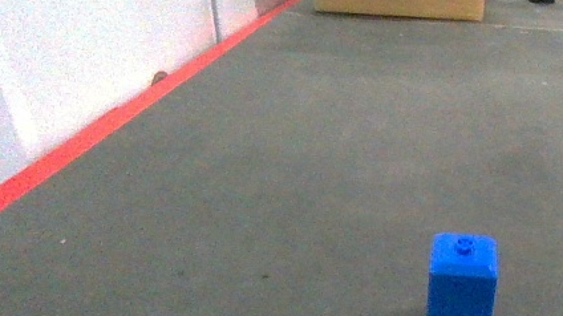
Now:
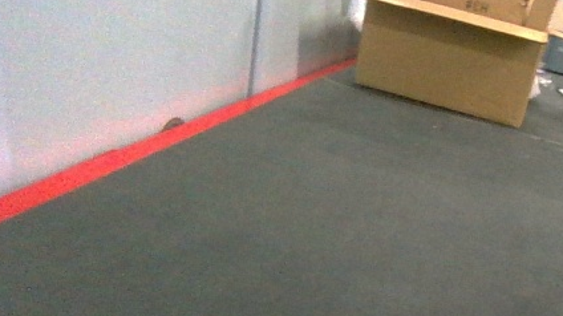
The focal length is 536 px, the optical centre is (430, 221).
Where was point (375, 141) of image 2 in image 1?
[348, 57]
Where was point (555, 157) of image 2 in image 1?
[520, 39]
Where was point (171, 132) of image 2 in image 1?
[160, 84]
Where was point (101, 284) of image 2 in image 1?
[153, 204]
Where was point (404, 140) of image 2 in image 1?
[375, 51]
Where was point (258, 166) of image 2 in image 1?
[249, 96]
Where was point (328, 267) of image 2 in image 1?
[336, 159]
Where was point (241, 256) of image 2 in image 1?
[259, 165]
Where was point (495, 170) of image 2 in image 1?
[466, 60]
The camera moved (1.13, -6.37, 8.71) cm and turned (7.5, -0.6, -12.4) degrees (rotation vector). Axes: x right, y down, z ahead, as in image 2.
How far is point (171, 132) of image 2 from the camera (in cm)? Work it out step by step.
Same point in image 1: (160, 84)
Lens distortion: small
Corrected for the turn = (160, 84) rotated by (-7.5, 0.6, 12.4) degrees = (202, 105)
Parallax in x = 202 - 171 = 31 px
Pixels from centre = 202 - 430 = -228 px
Depth = (focal length * move right - pixels from centre * move ahead) / parallax = (536 * 1.13 - (-228) * 8.71) / 31 = (605.68 - (-1985.88)) / 31 = 2591.56 / 31 = 83.6 cm
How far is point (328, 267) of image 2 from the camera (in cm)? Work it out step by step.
Same point in image 1: (336, 159)
Lens distortion: small
Corrected for the turn = (336, 159) rotated by (-7.5, 0.6, 12.4) degrees = (350, 211)
Parallax in y = 211 - 267 = -56 px
Pixels from centre = 211 - 221 = -10 px
Depth = (focal length * move down - pixels from centre * move ahead) / parallax = (536 * (-6.37) - (-10) * 8.71) / (-56) = (-3414.32 - (-87.1)) / (-56) = -3327.22 / (-56) = 59.4 cm
